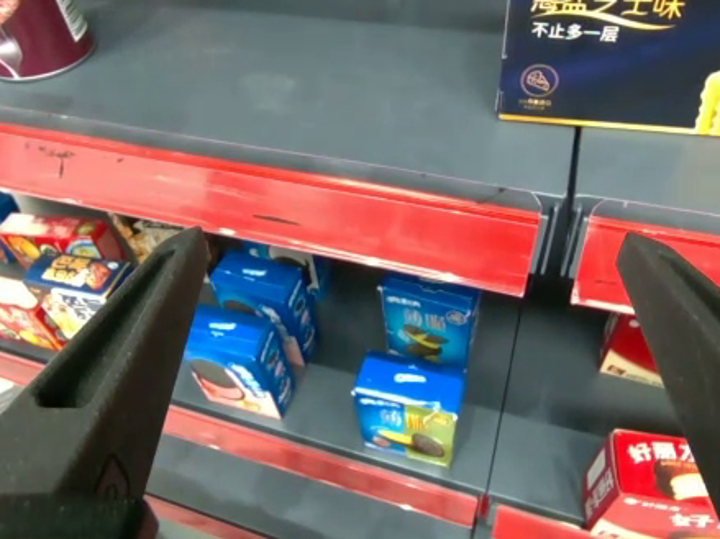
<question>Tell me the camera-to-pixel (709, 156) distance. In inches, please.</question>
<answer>9.7 in.</answer>
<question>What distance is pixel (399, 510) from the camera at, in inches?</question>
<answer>24.5 in.</answer>
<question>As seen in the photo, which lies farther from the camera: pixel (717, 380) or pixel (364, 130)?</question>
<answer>Pixel (364, 130).</answer>
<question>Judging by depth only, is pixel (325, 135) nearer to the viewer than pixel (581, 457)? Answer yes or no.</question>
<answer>Yes.</answer>
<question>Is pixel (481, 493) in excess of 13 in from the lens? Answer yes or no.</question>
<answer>Yes.</answer>
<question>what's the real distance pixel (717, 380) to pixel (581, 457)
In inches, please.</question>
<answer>20.9 in.</answer>
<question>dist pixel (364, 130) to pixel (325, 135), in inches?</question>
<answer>0.8 in.</answer>
